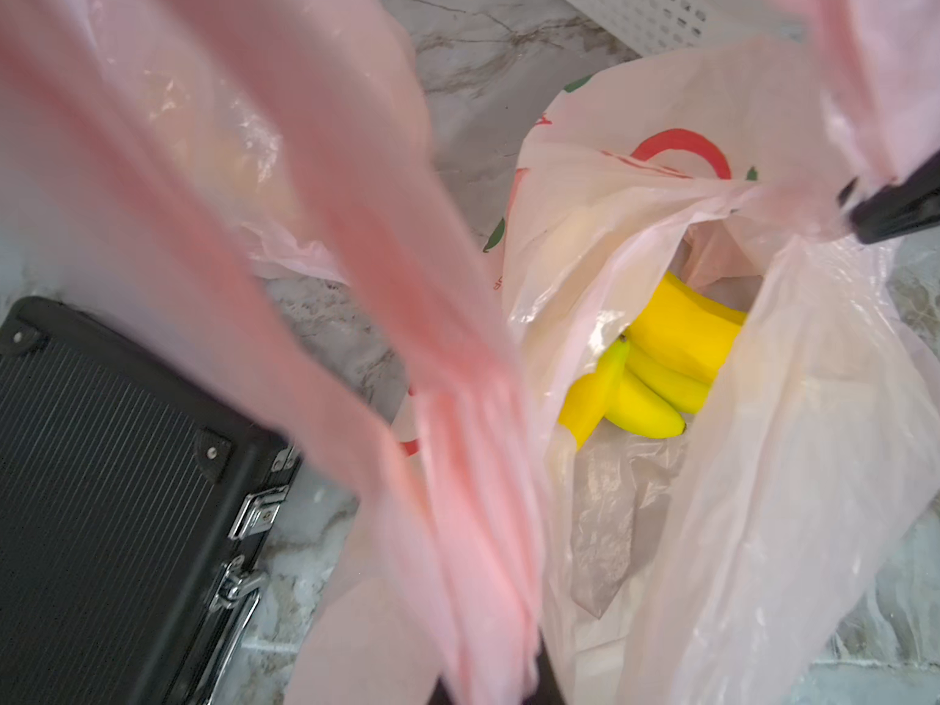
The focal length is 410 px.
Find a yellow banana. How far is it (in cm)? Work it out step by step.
Location: (639, 410)
Edges: (628, 431), (658, 396)
Size in pixels = sqrt((658 - 628)**2 + (431 - 396)**2) = 46 px
True size ~ 2.5 cm
Depth = focal length * true size / size in pixels = 410 * 2.5 / 46 = 22.3 cm
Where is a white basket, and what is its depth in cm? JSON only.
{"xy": [664, 11], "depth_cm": 24.7}
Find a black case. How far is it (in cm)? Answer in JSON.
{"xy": [106, 489], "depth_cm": 24.7}
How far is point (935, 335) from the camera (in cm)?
27.9
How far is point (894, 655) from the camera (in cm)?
25.7
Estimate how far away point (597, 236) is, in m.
0.142
